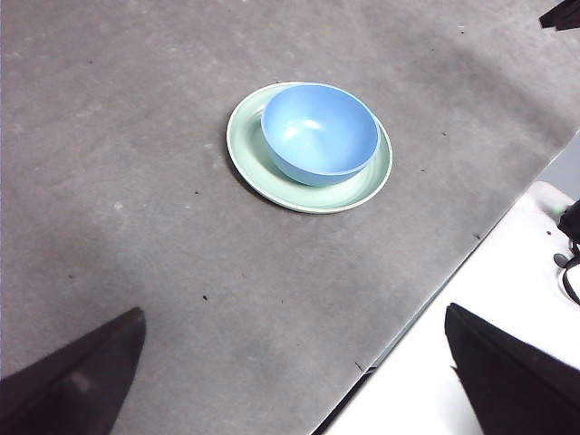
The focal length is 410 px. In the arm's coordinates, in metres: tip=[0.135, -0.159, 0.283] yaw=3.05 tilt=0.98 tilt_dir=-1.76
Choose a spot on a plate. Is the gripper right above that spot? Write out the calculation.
Plate: at (362, 190)
Where the gripper would land: below the image
Error right in the image ≈ 0.116 m
Error up in the image ≈ 0.263 m
Image right, in the arm's axes = (cos(yaw), sin(yaw)) = (cos(3.05), sin(3.05)) = (-0.996, 0.091)
Image up, in the arm's axes = (-sin(yaw), cos(yaw)) = (-0.091, -0.996)
Move = error right × image right + error up × image up = 0.116 × (-0.996, 0.091) + 0.263 × (-0.091, -0.996) = (-0.139, -0.251) m
Goal = tip + move = (0.135, -0.159) + (-0.139, -0.251) = (-0.004, -0.410) m
Distance to move = √((-0.139)² + (-0.251)²) = 0.287 m
Lined up (within 0.02 m)? 0.287 ≥ 0.02, so no
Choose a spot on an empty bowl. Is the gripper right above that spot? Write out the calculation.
Empty bowl: at (319, 133)
Where the gripper would land: below the image
Error right in the image ≈ 0.064 m
Error up in the image ≈ 0.336 m
Image right, in the arm's axes = (cos(yaw), sin(yaw)) = (cos(3.05), sin(3.05)) = (-0.996, 0.091)
Image up, in the arm's axes = (-sin(yaw), cos(yaw)) = (-0.091, -0.996)
Move = error right × image right + error up × image up = 0.064 × (-0.996, 0.091) + 0.336 × (-0.091, -0.996) = (-0.094, -0.329) m
Goal = tip + move = (0.135, -0.159) + (-0.094, -0.329) = (0.041, -0.488) m
Distance to move = √((-0.094)² + (-0.329)²) = 0.342 m
Lined up (within 0.02 m)? 0.342 ≥ 0.02, so no
